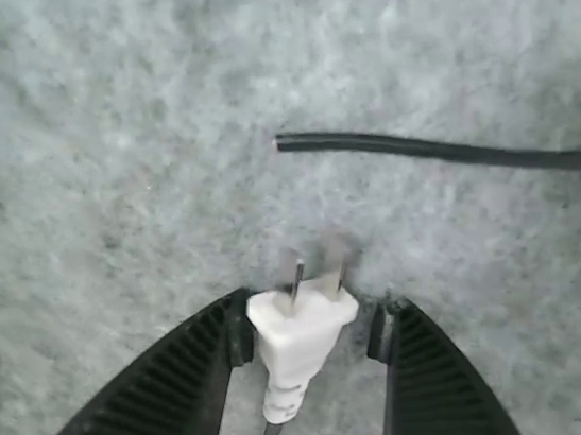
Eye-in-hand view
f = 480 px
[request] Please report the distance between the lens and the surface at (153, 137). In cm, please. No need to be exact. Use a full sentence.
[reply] Relative to the camera, the surface at (153, 137) sits at a depth of 10 cm.
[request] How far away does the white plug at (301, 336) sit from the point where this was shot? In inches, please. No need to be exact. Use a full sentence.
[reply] From the viewpoint of this photo, the white plug at (301, 336) is 4 in away.
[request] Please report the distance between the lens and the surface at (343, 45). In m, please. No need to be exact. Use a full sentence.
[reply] The depth of the surface at (343, 45) is 0.09 m.
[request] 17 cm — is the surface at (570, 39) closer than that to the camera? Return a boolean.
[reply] true
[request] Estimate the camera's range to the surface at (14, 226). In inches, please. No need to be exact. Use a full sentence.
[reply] In this image, the depth of the surface at (14, 226) is roughly 4 in.
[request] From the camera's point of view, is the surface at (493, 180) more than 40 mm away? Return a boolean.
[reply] true
